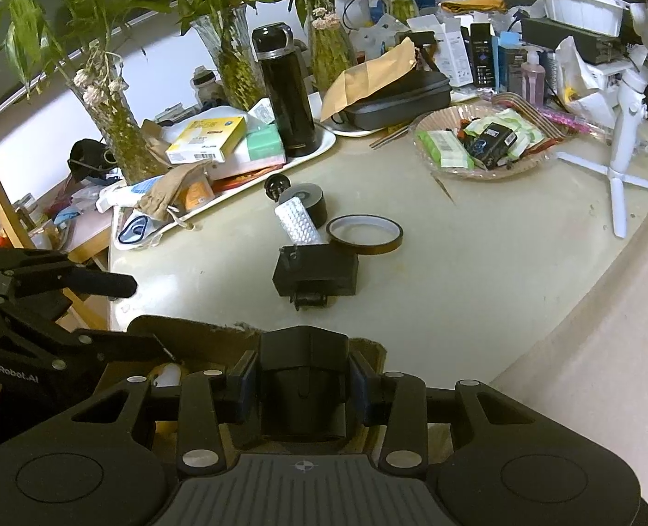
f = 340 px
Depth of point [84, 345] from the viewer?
0.142 meters
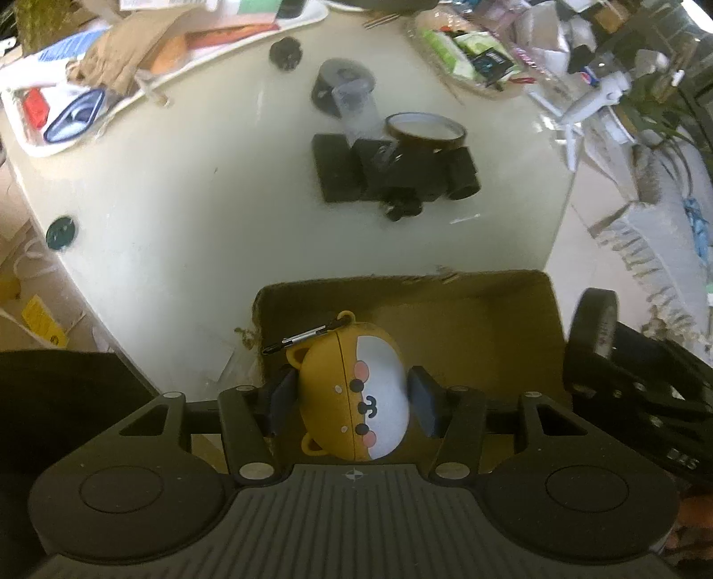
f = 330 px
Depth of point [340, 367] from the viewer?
0.134 meters
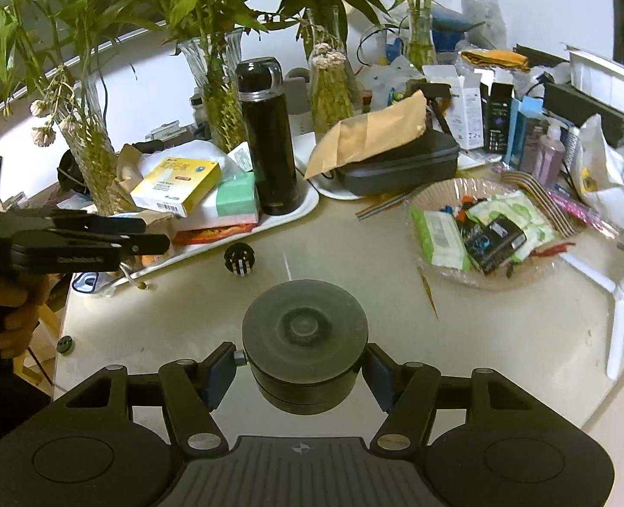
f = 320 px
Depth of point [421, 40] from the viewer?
0.579 meters
